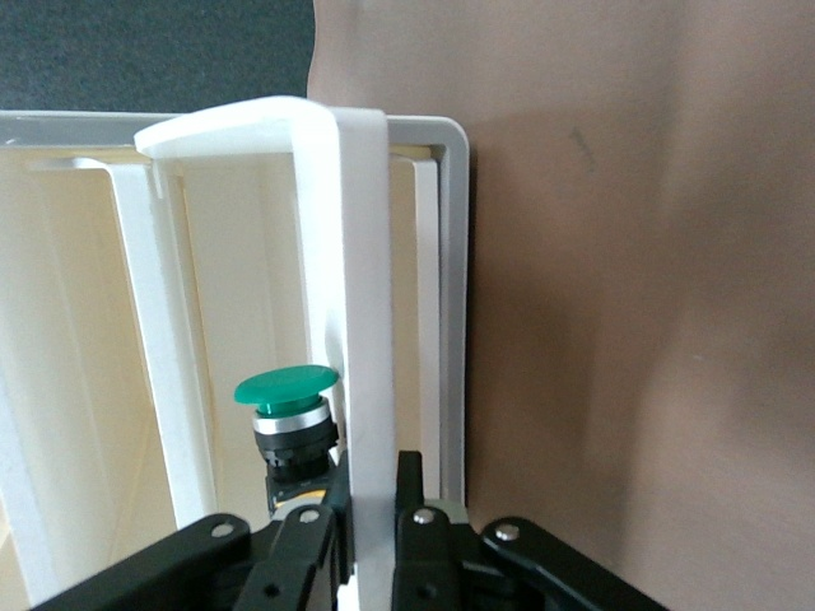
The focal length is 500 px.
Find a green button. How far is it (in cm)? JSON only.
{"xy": [287, 391], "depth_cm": 14.9}
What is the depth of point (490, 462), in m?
0.273
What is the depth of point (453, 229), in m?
0.251
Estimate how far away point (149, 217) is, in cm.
20.4
